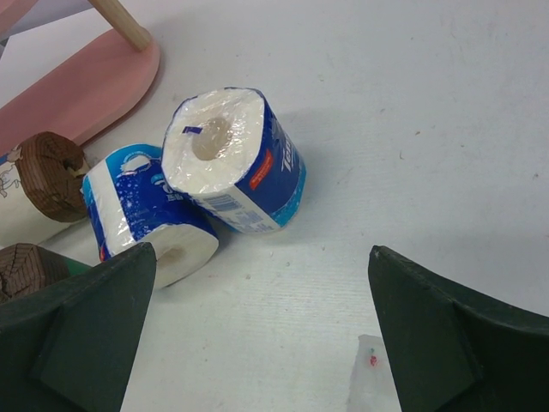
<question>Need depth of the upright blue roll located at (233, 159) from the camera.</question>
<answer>Approximately 297 mm.</answer>
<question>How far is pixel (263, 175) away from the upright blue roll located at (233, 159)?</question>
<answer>Approximately 28 mm.</answer>
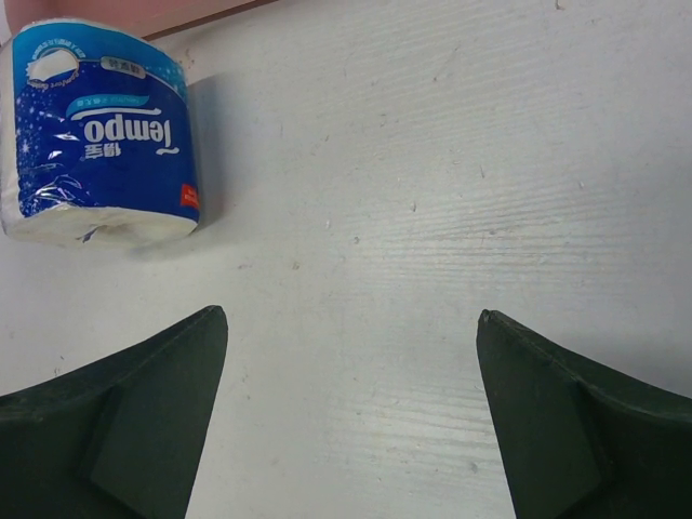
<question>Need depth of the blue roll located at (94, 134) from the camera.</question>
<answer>Approximately 255 mm.</answer>
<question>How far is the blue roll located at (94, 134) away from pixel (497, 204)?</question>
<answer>Approximately 215 mm.</answer>
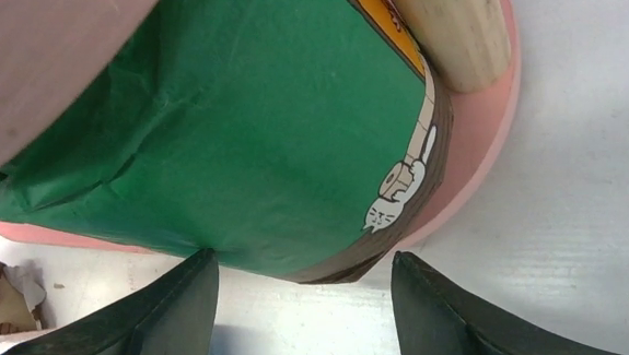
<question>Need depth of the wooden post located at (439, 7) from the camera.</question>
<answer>Approximately 136 mm.</answer>
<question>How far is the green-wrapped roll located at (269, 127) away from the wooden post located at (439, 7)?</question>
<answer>Approximately 64 mm.</answer>
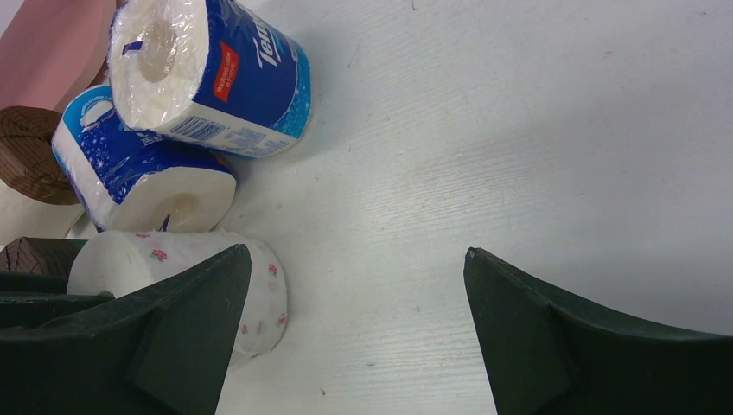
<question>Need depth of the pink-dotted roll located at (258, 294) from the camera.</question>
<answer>Approximately 288 mm.</answer>
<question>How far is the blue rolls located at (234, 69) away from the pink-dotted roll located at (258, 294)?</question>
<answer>Approximately 162 mm.</answer>
